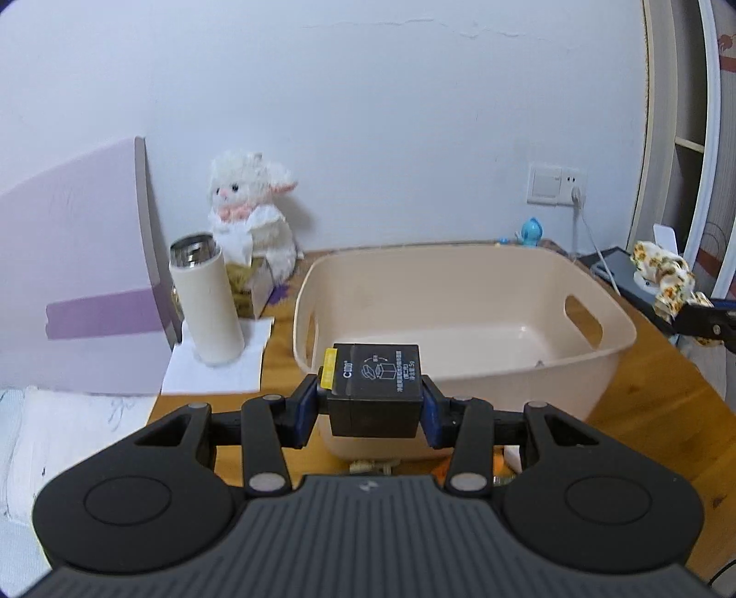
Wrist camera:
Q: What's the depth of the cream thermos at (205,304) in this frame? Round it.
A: 0.35m, roughly.
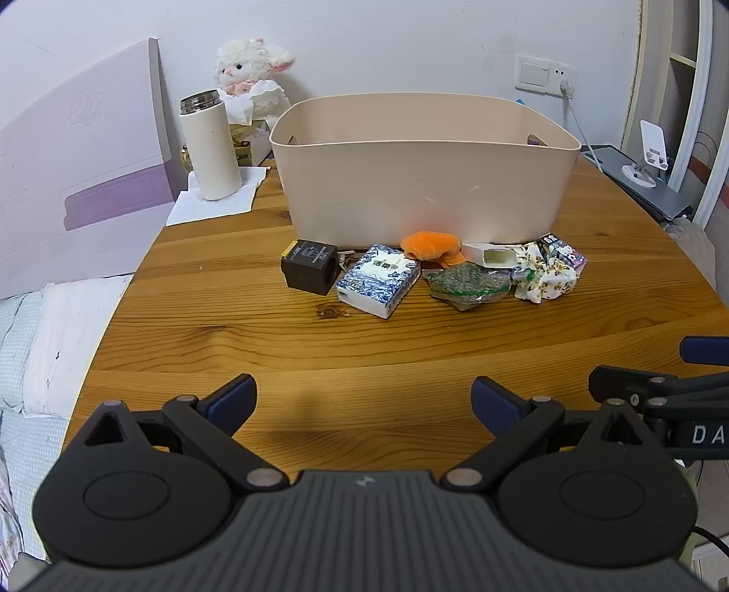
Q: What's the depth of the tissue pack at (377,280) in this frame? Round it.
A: 0.27m, roughly.
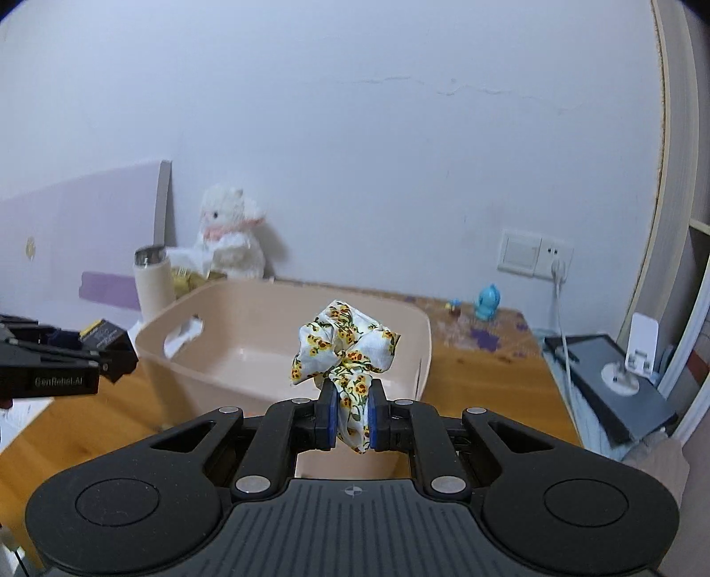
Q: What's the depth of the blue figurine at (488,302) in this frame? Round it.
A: 0.62m, roughly.
